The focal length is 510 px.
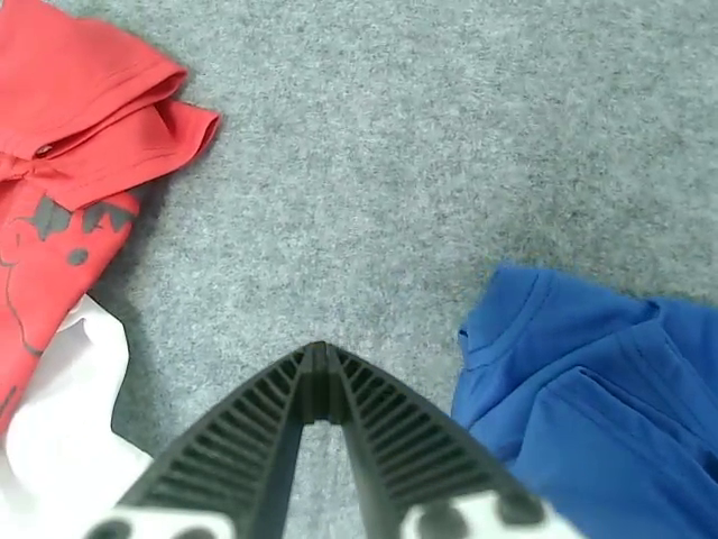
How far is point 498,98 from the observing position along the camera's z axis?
0.291 metres

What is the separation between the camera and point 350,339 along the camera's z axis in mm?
274

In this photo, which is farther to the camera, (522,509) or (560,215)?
(560,215)

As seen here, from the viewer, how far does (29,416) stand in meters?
0.253

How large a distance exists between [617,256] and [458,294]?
86 millimetres

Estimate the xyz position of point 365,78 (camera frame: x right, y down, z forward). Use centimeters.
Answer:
(0.5, -11.4, 30.1)

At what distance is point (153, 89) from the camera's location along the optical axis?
29.0 cm

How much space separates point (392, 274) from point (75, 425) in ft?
0.582

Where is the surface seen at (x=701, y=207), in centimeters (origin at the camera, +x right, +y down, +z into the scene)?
(18.3, -3.4, 27.0)

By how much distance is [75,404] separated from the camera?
0.833 feet

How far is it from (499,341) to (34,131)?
0.257 meters

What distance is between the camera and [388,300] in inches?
10.86

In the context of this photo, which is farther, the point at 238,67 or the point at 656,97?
the point at 238,67

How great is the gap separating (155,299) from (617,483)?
0.254 meters

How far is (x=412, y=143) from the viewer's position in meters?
0.291

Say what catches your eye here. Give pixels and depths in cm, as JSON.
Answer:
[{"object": "red shirt", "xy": [67, 125], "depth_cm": 26.4}, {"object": "white cloth", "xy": [56, 417], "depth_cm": 25.3}]

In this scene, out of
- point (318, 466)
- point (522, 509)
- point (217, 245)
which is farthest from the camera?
point (217, 245)

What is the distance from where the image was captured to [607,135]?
281 millimetres
